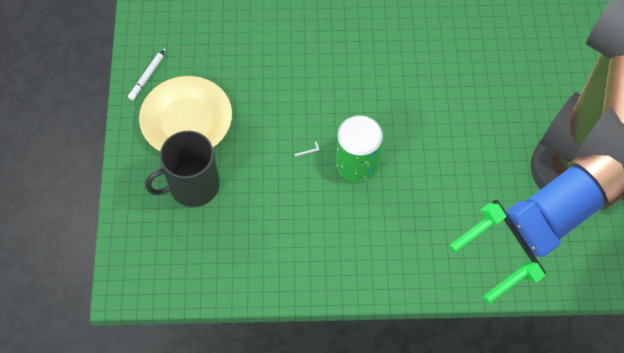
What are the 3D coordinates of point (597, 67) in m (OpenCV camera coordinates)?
(0.402, -0.154, 1.296)

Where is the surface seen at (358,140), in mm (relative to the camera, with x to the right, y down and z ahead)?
(76, -59, 1502)

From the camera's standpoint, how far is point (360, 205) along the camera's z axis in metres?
1.572

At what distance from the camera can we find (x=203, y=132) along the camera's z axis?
1.629 metres

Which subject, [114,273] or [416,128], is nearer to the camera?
[114,273]

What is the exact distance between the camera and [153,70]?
5.519 ft

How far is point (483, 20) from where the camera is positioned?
174.0 cm

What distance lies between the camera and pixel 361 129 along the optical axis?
1.511 m

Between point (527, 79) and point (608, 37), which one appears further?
point (527, 79)

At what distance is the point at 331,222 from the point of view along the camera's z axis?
155.8 cm

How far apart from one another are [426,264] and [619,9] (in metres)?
0.540

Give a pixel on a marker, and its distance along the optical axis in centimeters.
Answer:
(146,75), 167.2 centimeters

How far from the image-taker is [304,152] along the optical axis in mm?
1611

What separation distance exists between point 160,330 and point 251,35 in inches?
35.53

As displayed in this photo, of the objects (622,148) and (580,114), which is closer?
(622,148)

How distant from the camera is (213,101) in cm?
165.0

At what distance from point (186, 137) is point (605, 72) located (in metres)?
0.667

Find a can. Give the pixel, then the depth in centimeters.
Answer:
[358,148], 149.6 centimeters

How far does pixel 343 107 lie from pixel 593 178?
575 millimetres
